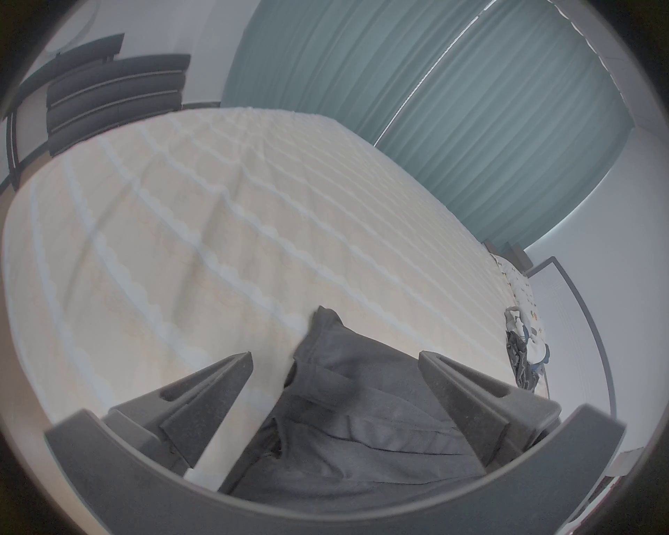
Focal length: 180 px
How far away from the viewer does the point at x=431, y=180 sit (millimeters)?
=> Depth: 1276 mm.
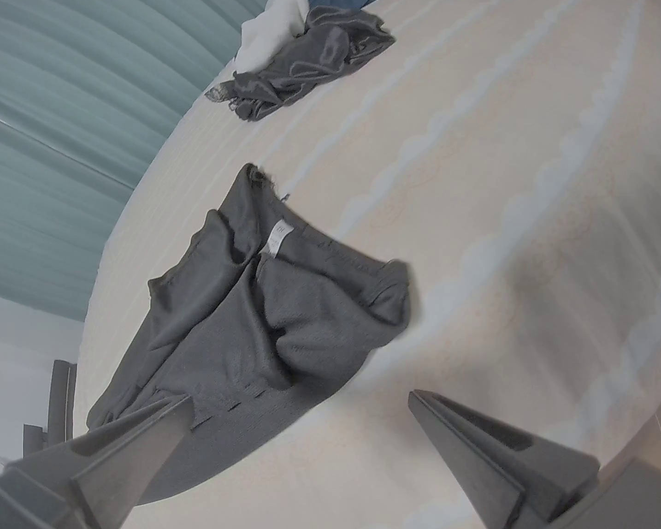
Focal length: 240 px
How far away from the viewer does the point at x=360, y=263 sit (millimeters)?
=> Depth: 132 mm.
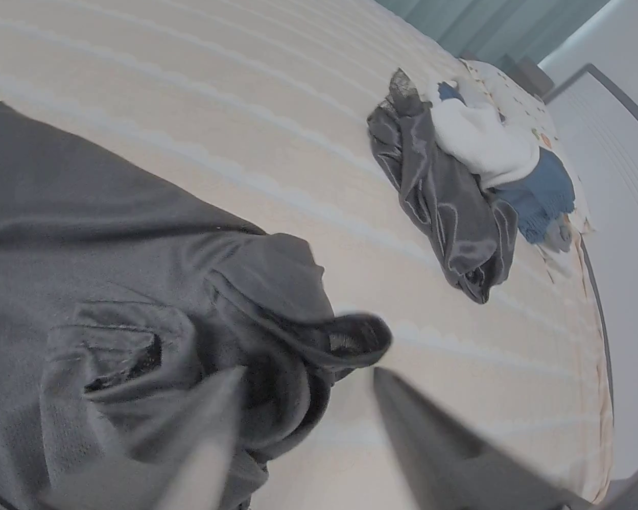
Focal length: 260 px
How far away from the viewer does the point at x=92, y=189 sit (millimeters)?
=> Depth: 114 mm.
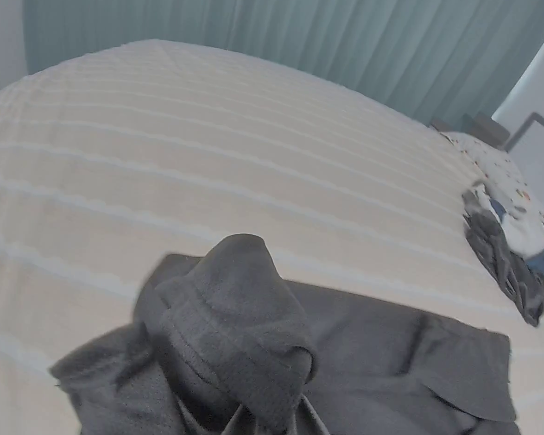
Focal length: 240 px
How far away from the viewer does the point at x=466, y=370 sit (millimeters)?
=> Depth: 172 mm.
